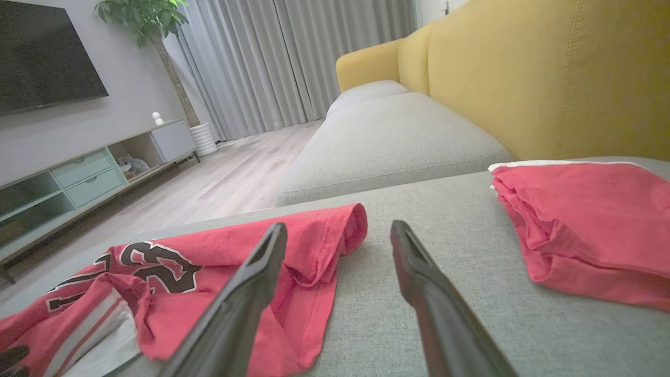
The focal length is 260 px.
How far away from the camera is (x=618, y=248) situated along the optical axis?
170mm

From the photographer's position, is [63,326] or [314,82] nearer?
[63,326]

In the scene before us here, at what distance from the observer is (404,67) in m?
2.019

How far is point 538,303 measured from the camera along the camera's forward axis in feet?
0.585

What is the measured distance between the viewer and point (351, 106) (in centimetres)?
134.2

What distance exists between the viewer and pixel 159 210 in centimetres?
177.8

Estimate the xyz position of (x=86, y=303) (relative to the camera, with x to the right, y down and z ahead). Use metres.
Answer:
(-0.213, 0.080, 0.212)

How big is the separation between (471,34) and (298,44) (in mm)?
2983

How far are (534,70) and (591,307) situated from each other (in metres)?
0.489

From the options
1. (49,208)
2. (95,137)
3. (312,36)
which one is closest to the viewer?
(49,208)

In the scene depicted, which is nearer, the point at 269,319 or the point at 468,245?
the point at 269,319

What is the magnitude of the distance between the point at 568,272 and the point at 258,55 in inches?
151.26

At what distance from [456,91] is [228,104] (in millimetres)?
3414

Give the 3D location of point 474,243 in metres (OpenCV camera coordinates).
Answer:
(0.132, 0.032, 0.244)

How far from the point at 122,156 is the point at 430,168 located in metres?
2.771

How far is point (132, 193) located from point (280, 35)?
8.037ft

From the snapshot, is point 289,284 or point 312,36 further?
point 312,36

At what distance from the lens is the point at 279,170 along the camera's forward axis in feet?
6.282

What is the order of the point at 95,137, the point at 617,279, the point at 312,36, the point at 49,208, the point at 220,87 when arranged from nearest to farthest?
the point at 617,279 < the point at 49,208 < the point at 95,137 < the point at 312,36 < the point at 220,87

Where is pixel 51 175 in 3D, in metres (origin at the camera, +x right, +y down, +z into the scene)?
(-1.790, -0.216, 1.547)

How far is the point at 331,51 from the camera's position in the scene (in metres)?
3.157

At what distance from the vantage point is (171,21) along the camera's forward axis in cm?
251.2

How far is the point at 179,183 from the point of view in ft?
7.550
